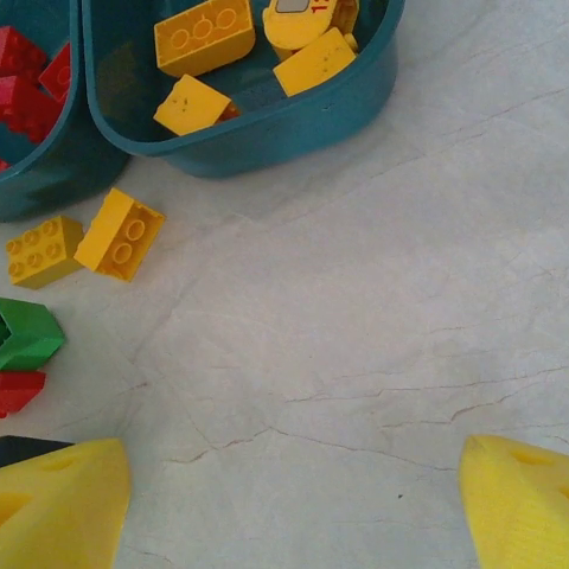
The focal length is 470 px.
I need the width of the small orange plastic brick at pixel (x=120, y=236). The small orange plastic brick at pixel (x=120, y=236): about 3.6 cm.
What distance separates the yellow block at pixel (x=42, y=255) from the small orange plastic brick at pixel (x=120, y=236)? Estimated: 6.4 cm.
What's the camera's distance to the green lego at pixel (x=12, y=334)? 26.1 cm.
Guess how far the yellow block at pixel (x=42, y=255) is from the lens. Close to 29.6 cm.
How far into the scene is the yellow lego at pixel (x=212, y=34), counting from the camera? Approximately 27.2 cm.
